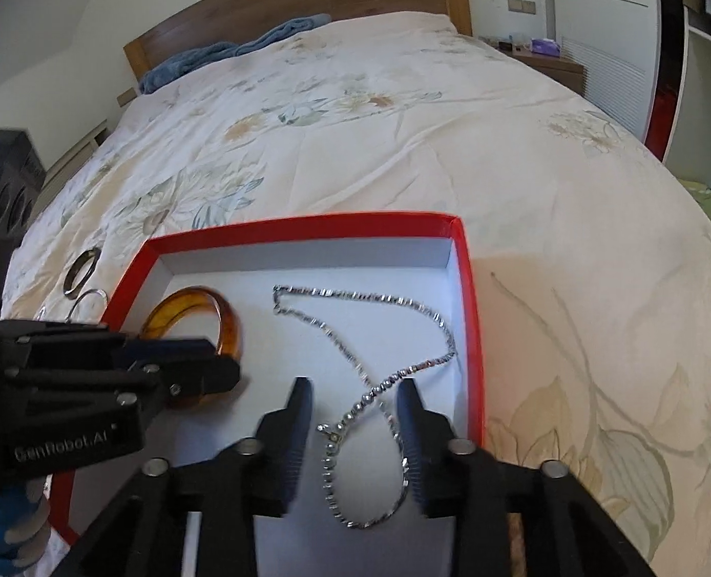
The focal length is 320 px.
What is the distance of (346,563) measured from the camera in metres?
0.091

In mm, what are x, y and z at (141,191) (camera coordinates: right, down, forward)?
(-299, -141, 353)

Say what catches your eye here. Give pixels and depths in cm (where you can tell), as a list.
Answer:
- amber bangle (224,315)
- dark ring (80,269)
- silver beaded necklace (361,297)
- red box (306,226): 16.7 cm

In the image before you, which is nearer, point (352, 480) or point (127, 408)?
point (127, 408)

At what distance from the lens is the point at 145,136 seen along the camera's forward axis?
650mm

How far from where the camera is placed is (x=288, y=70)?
66.9cm

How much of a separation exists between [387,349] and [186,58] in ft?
5.125

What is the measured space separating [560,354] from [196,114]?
773 mm

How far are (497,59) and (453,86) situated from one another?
0.338 meters

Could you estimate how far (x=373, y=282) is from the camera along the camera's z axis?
17.5cm

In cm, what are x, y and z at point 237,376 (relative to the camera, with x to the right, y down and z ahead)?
(-5.8, 4.2, 14.2)

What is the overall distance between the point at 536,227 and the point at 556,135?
0.140 metres

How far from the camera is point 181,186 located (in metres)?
0.314

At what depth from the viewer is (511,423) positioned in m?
0.111

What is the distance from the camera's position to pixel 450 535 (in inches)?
3.66

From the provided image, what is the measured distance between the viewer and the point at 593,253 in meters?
0.143

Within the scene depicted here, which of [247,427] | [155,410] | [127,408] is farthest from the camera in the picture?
[247,427]

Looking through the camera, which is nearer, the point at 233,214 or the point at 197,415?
the point at 197,415
